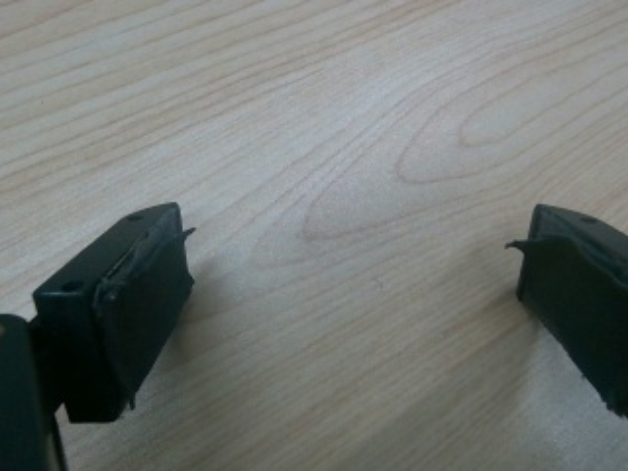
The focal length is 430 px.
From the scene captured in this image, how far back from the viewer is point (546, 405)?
0.10 metres

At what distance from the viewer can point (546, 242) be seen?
0.08 meters

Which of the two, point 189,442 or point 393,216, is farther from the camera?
point 393,216

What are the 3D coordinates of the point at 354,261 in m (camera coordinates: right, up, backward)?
(0.011, -0.007, -0.114)

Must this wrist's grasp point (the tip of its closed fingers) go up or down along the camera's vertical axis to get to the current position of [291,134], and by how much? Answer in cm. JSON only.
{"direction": "up", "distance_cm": 3.3}

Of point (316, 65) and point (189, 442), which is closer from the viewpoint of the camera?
point (189, 442)

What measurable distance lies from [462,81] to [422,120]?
0.02 metres

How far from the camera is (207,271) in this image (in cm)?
11.3

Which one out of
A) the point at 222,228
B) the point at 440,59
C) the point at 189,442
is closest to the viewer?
the point at 189,442

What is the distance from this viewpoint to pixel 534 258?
0.09 metres

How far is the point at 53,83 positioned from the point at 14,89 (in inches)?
0.47

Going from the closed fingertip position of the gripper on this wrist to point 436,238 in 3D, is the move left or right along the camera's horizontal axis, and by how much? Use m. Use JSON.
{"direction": "right", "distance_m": 0.022}

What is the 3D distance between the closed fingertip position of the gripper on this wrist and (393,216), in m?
0.01

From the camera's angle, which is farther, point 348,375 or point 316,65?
point 316,65

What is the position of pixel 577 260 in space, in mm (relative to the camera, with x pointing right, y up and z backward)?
(47, -4, -75)

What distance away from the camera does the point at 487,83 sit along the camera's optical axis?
0.14 meters

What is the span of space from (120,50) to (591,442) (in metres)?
0.17

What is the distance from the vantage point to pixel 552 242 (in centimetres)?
8.2

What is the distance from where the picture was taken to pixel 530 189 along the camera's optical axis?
12.2 centimetres

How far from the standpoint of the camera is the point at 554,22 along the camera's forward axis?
0.15 meters

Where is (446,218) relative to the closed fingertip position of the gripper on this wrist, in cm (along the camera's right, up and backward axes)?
(2.5, 0.7, -0.7)

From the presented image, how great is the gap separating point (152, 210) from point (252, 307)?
0.04 meters

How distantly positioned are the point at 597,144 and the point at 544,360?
0.229 feet

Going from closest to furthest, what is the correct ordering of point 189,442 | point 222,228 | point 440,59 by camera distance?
point 189,442, point 222,228, point 440,59

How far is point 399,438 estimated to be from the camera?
98mm

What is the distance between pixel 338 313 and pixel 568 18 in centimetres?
13.4

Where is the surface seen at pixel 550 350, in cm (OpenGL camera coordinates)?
(5.9, -2.9, -10.5)
